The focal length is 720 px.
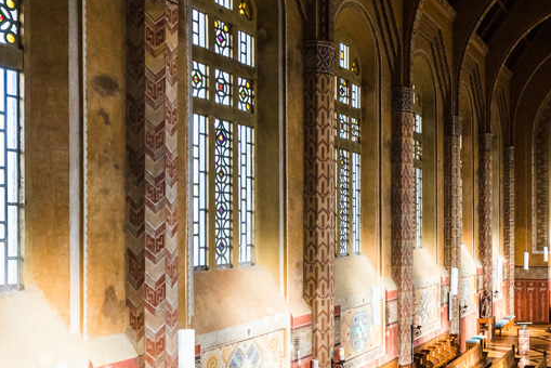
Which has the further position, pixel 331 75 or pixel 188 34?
pixel 331 75

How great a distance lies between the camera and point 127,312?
826cm

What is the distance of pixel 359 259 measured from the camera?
14.9m

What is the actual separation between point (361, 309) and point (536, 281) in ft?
49.9

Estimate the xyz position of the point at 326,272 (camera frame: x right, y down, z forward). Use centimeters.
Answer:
(86, 146, 1186)

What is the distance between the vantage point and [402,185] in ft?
51.1

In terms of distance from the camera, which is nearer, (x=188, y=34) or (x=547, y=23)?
(x=188, y=34)

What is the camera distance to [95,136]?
316 inches

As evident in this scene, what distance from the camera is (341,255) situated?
14296 millimetres

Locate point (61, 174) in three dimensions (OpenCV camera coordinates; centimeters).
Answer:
(-209, -6, 776)

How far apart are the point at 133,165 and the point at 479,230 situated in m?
16.8

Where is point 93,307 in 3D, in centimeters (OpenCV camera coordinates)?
(-184, 131, 784)

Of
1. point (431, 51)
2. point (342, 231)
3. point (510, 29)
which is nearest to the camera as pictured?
point (342, 231)

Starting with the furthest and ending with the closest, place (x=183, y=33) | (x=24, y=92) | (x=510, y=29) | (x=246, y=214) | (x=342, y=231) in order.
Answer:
(x=510, y=29) > (x=342, y=231) > (x=246, y=214) > (x=183, y=33) > (x=24, y=92)

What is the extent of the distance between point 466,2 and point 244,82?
35.1 ft

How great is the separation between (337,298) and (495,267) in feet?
43.9

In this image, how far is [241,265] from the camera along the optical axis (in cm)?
1104

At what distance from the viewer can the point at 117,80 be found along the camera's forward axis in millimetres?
8403

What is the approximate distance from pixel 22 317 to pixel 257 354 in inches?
157

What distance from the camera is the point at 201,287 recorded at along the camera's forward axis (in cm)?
1003

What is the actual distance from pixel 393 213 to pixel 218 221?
6.05 metres

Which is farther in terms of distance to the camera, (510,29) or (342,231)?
(510,29)

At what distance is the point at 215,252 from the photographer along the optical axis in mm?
10487
